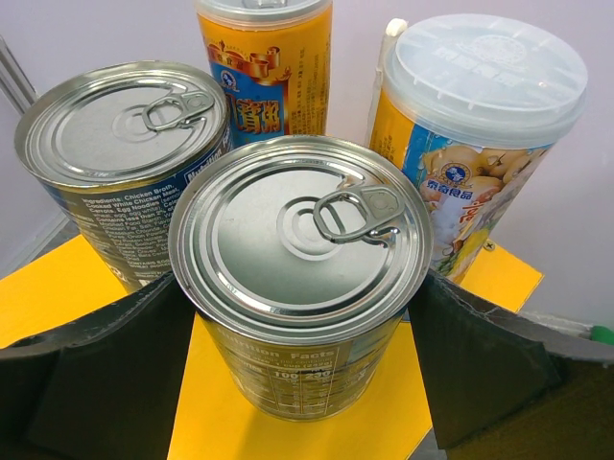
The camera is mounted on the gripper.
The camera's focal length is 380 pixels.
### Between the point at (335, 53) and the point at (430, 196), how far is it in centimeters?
30.1 centimeters

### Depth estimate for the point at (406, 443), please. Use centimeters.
18.4 centimeters

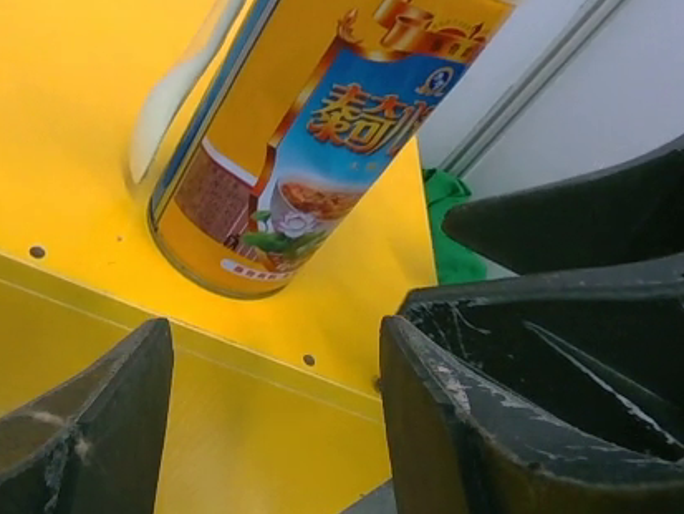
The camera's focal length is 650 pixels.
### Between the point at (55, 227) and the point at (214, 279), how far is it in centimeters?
5.7 centimeters

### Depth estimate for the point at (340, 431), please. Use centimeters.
25.9 centimeters

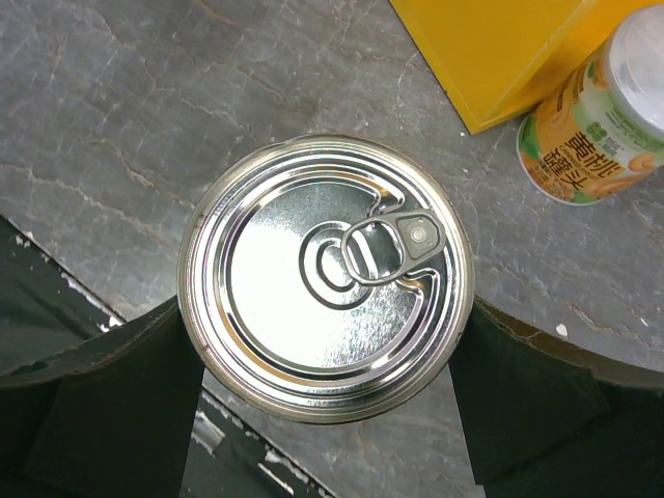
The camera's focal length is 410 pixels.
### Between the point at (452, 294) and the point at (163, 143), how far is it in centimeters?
20.2 centimeters

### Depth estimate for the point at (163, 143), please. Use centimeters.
24.2 centimeters

